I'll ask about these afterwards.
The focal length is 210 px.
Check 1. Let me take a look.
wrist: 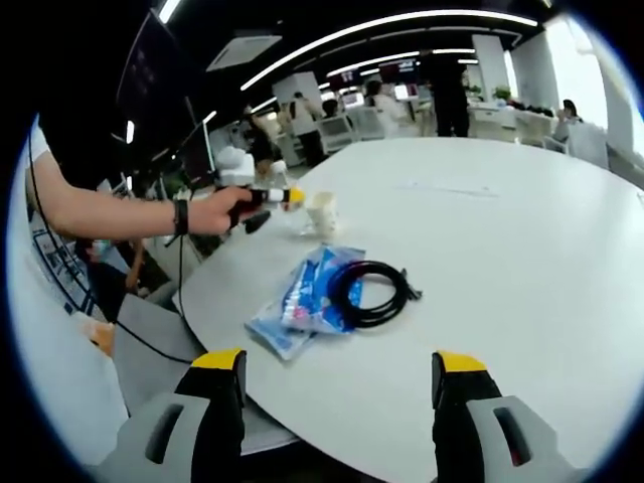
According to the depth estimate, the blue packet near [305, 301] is 30.8 centimetres from the camera.
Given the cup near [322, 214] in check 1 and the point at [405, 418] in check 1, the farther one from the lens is the cup near [322, 214] in check 1.
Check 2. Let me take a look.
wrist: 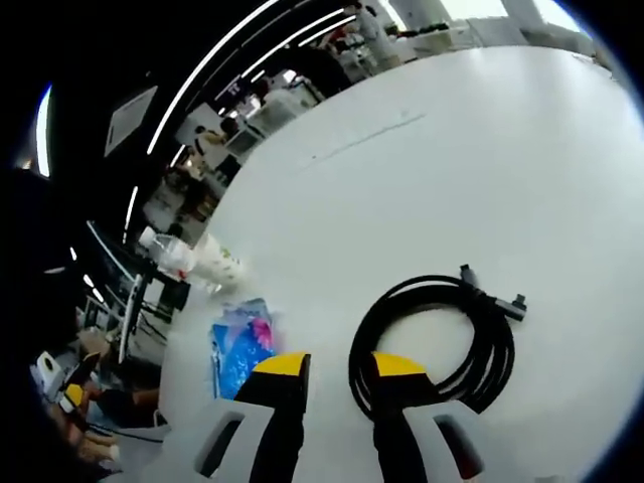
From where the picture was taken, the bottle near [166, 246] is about 27.4 centimetres away.
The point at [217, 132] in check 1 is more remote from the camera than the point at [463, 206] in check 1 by 354.7 centimetres.
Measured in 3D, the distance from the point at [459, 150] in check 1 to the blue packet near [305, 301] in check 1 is 79.1 centimetres.
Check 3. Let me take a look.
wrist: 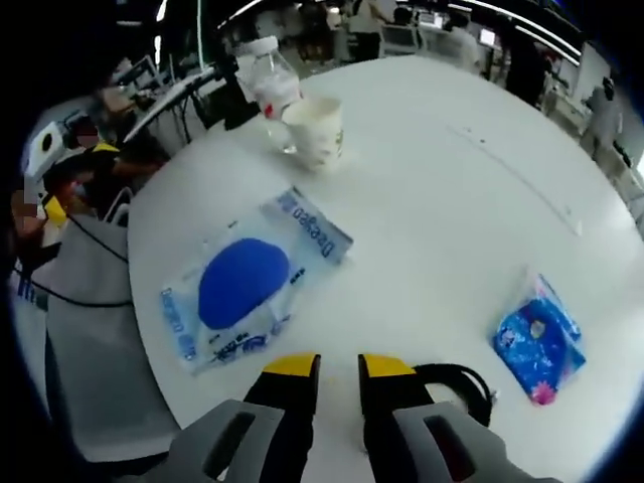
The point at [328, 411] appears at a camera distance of 13.9 centimetres.
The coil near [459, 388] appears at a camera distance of 12.4 centimetres.
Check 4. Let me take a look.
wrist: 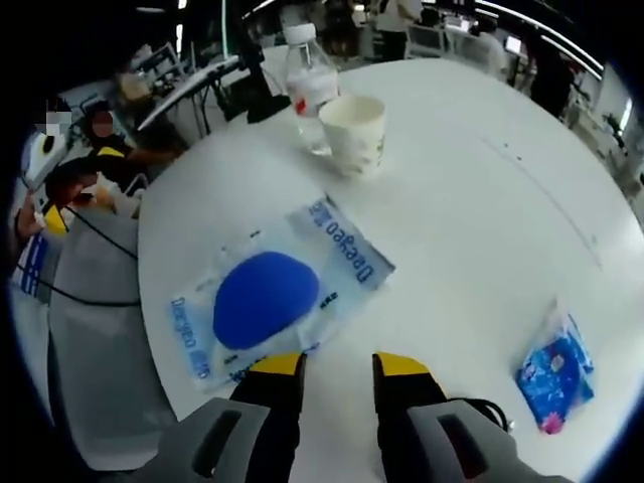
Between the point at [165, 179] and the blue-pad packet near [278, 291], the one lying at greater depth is the point at [165, 179].
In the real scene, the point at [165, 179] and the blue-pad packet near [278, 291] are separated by 41.0 centimetres, point to point.
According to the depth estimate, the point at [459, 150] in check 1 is 65.6 centimetres from the camera.
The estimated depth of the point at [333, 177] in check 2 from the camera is 31.9 centimetres.
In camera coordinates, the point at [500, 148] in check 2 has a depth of 16.4 centimetres.
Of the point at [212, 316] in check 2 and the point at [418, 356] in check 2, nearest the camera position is the point at [418, 356] in check 2.
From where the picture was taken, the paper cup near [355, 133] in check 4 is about 16.6 centimetres away.
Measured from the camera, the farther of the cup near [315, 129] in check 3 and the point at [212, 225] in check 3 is the point at [212, 225] in check 3.
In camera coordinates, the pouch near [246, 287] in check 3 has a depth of 18.8 centimetres.
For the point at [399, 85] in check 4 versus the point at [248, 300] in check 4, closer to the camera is the point at [248, 300] in check 4.
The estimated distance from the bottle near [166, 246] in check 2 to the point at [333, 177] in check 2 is 30.0 centimetres.
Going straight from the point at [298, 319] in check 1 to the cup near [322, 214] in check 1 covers 21.7 centimetres.
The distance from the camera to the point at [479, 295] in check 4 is 15.7 centimetres.
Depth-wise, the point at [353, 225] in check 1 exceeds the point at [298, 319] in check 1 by 19.0 centimetres.
